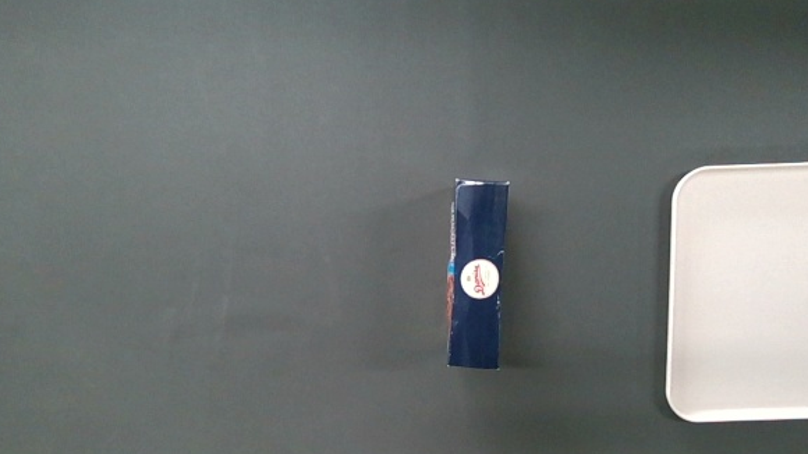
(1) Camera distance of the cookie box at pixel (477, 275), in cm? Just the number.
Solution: 44.1
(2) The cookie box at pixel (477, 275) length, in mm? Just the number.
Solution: 152
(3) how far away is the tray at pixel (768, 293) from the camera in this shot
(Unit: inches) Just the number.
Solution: 21.6
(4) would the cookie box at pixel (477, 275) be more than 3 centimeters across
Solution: Yes.
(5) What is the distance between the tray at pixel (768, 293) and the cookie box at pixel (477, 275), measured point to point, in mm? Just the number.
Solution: 328
